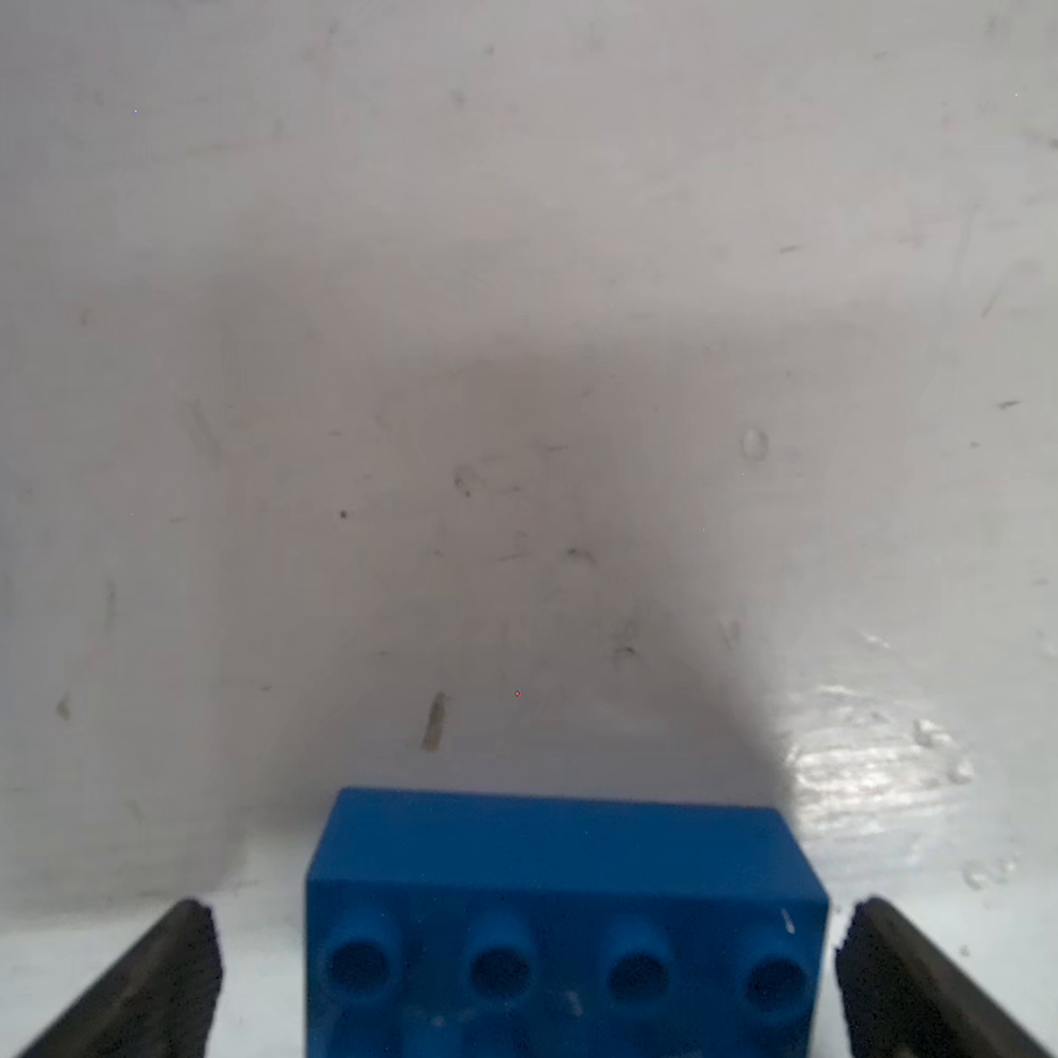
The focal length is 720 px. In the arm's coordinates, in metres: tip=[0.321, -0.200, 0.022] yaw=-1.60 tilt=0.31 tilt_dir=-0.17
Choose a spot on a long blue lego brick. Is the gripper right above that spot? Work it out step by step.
Long blue lego brick: pixel (563, 965)
Where the gripper would land: (525, 932)
Error right in the picture ~ 0.004 m
Error up in the picture ~ 0.002 m
Picture right, in the arm's axes = (cos(yaw), sin(yaw)) = (cos(-1.60), sin(-1.60)) = (-0.029, -1.000)
Picture up, in the arm's axes = (-sin(yaw), cos(yaw)) = (1.000, -0.029)
Move = error right * picture right + error up * picture up = 0.004 * (-0.029, -1.000) + 0.002 * (1.000, -0.029) = (0.002, -0.004) m
Target = tip + move = (0.321, -0.200) + (0.002, -0.004) = (0.323, -0.204) m
Length of the move = sqrt(0.002**2 + (-0.004)**2) = 0.004 m
Lined up (within 0.02 m)? 0.004 < 0.02, so yes
